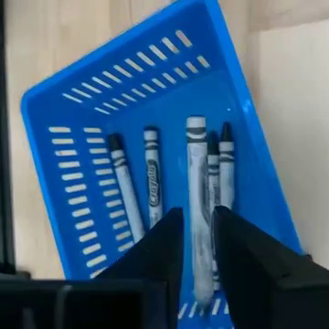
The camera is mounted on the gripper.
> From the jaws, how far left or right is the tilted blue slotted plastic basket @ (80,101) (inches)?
Should be 2.5 inches to the left.
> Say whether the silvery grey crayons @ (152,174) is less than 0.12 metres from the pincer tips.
Yep
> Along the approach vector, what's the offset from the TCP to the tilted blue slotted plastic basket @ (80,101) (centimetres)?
Looks like 7.4 centimetres.
